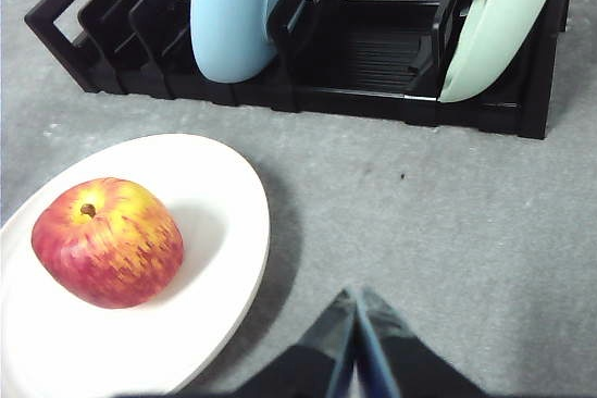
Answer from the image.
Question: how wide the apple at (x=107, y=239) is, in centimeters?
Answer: Approximately 7.6 centimeters.

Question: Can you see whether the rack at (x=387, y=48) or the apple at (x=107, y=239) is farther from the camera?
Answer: The rack lies farther out.

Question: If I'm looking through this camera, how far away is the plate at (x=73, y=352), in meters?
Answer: About 0.292 meters from the camera.

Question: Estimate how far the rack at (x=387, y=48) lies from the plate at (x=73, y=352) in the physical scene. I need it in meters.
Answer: Close to 0.303 meters.

